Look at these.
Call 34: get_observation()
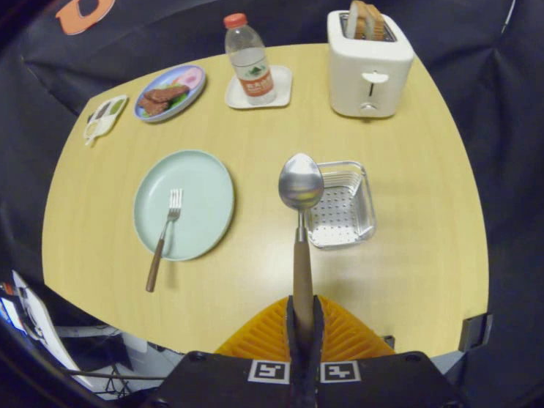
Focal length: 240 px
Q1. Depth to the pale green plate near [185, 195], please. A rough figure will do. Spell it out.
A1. forty centimetres

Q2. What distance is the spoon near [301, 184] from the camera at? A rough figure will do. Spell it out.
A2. eighteen centimetres

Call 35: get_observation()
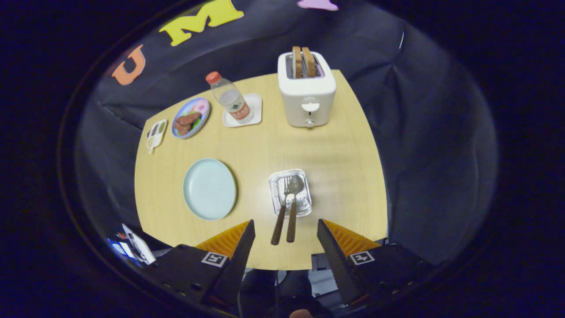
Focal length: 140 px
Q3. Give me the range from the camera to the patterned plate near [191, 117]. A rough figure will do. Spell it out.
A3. forty-four centimetres

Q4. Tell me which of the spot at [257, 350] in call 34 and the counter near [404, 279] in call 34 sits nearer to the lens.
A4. the spot at [257, 350] in call 34

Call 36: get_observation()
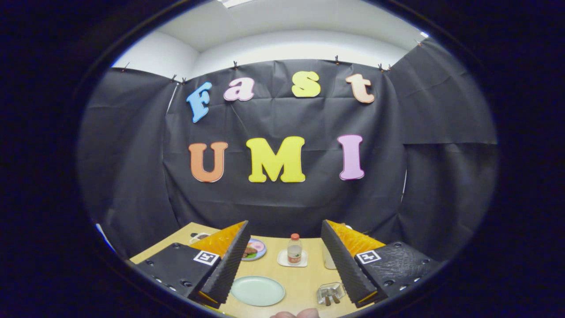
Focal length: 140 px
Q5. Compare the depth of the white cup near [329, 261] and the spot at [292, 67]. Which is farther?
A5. the spot at [292, 67]

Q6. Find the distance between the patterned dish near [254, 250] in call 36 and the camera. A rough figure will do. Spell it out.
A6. fifty-nine centimetres

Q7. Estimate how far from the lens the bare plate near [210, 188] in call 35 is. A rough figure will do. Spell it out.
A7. thirty-eight centimetres

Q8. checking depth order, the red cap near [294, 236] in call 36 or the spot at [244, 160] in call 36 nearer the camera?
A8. the red cap near [294, 236] in call 36

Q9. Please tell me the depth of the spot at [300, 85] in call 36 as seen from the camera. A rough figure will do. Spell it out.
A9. eighty-two centimetres

